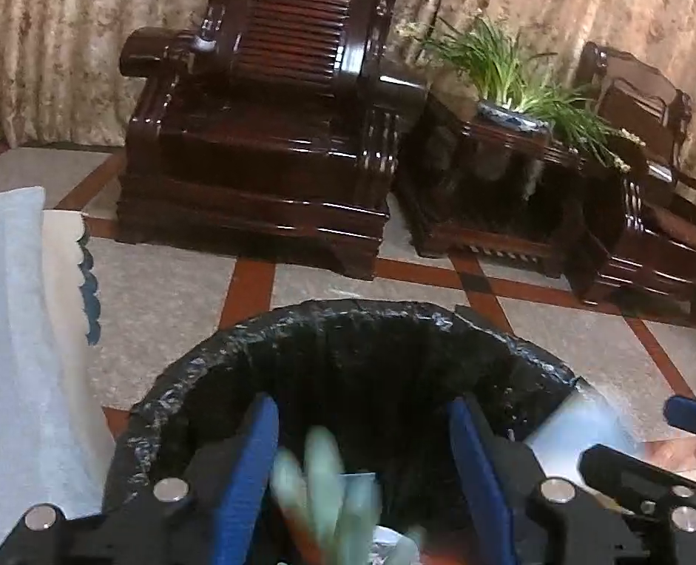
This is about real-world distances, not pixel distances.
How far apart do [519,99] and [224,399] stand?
1.491 meters

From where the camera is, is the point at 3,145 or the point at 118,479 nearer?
the point at 118,479

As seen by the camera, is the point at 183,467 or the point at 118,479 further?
the point at 183,467

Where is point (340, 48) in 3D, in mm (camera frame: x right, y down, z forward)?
(-34, -879, 1550)

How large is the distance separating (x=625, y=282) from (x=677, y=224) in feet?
1.139

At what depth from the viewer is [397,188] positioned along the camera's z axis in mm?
1884

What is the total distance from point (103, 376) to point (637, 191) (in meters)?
1.731

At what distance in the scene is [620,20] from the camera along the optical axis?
5.320 ft

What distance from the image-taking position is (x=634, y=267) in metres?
1.449

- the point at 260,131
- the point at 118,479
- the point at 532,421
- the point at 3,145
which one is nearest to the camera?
the point at 118,479

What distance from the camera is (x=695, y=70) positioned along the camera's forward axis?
1.691m

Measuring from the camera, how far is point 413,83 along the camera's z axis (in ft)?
3.550

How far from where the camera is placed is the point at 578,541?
0.059 m

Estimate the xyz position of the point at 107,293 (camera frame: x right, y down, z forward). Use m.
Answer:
(-0.626, 0.026, 1.067)

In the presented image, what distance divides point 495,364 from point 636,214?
1.424m

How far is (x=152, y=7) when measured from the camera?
1581 mm

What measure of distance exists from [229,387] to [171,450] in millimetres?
65

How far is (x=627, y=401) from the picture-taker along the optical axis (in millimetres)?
1121

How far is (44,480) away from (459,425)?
0.207 meters

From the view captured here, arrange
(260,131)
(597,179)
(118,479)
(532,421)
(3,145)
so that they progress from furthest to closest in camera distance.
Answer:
(3,145) > (597,179) > (260,131) > (532,421) > (118,479)

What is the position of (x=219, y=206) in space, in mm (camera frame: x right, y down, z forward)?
(-358, -211, 1219)

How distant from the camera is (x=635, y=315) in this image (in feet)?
5.168

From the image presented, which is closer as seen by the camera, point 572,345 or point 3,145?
point 572,345
